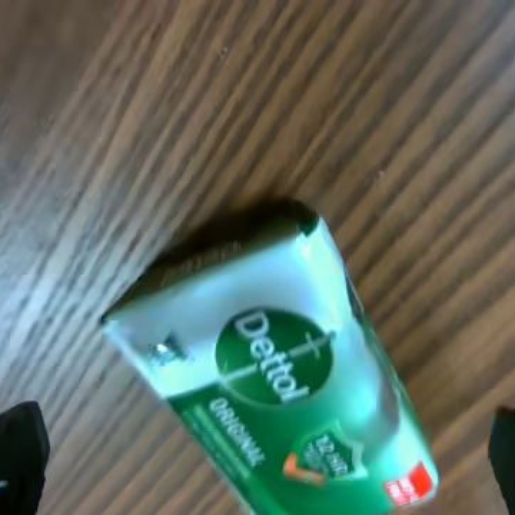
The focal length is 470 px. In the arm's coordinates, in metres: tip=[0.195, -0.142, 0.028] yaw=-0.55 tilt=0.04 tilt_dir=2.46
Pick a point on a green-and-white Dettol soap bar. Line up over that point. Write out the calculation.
Green-and-white Dettol soap bar: at (238, 326)
Spot straight below the gripper: (282, 377)
Offset right in the picture ≈ -0.010 m
Offset up in the picture ≈ 0.013 m
Picture right, in the arm's axes = (cos(yaw), sin(yaw)) = (cos(-0.55), sin(-0.55)) = (0.853, -0.523)
Picture up, in the arm's axes = (-sin(yaw), cos(yaw)) = (0.523, 0.853)
Move = offset right * picture right + offset up * picture up = -0.010 * (0.853, -0.523) + 0.013 * (0.523, 0.853) = (-0.002, 0.016) m
Goal = tip + move = (0.195, -0.142) + (-0.002, 0.016) = (0.193, -0.126) m
Distance to move = sqrt((-0.002)^2 + 0.016^2) = 0.016 m
Lined up already (within 0.02 m)? 0.016 < 0.02, so yes
